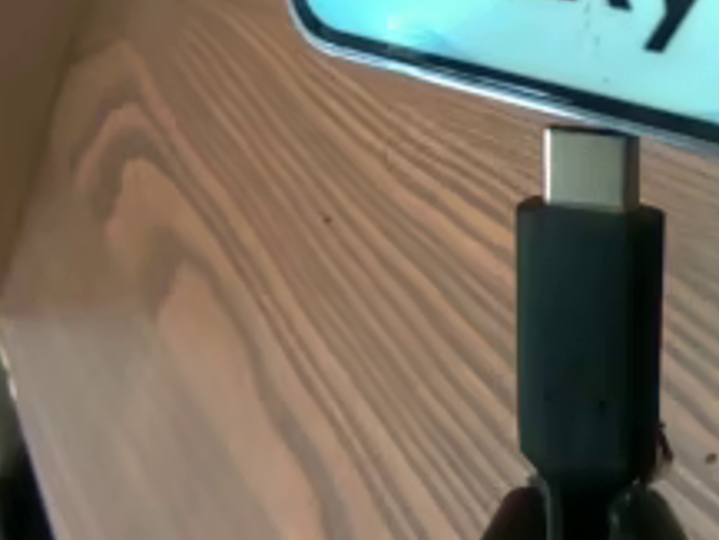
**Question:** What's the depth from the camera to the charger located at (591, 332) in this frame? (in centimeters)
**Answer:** 9.1

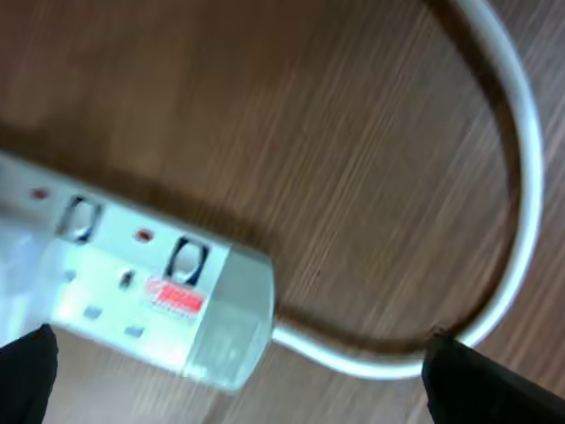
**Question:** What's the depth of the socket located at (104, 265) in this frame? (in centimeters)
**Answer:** 17.2

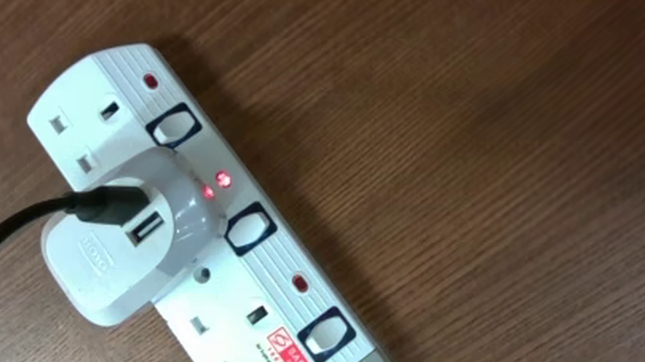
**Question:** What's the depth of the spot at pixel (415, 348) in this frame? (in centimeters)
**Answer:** 22.7

